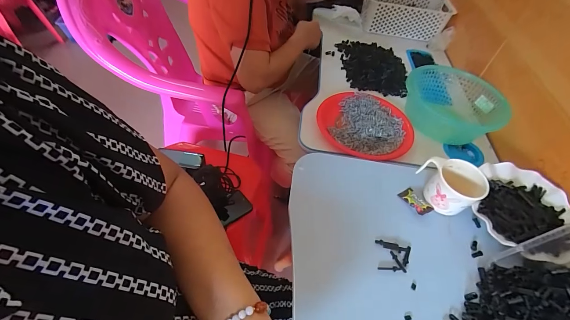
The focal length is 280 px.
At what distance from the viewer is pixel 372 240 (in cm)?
44.6

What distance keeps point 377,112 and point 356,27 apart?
580mm

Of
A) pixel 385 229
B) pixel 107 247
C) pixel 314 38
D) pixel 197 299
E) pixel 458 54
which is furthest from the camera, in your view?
pixel 458 54

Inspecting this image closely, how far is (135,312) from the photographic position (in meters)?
0.209

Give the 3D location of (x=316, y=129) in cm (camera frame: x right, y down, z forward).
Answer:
(7.7, -7.4, 68.5)

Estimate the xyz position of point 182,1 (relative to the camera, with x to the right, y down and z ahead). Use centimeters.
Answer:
(-41.6, -64.6, 115.7)

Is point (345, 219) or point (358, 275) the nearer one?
point (358, 275)

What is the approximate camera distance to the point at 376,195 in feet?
1.622

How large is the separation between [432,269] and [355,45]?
2.693 ft

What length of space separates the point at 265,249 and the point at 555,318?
98.1 centimetres

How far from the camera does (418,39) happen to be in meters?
1.065

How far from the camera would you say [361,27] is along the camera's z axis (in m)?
1.091

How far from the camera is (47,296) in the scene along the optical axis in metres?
0.171

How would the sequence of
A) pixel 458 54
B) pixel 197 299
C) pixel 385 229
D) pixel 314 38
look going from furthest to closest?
pixel 458 54 > pixel 314 38 > pixel 385 229 > pixel 197 299

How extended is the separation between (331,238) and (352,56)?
2.251ft

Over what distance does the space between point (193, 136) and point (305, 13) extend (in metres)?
0.852

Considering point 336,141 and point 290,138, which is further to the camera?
point 290,138

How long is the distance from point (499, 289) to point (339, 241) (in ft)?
0.757

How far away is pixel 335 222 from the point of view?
1.504 ft

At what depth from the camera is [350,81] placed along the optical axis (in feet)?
2.759

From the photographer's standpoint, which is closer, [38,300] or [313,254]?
[38,300]

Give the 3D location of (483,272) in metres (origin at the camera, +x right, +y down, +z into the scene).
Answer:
(0.300, 0.170, 0.429)

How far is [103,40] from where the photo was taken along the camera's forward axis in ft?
2.536
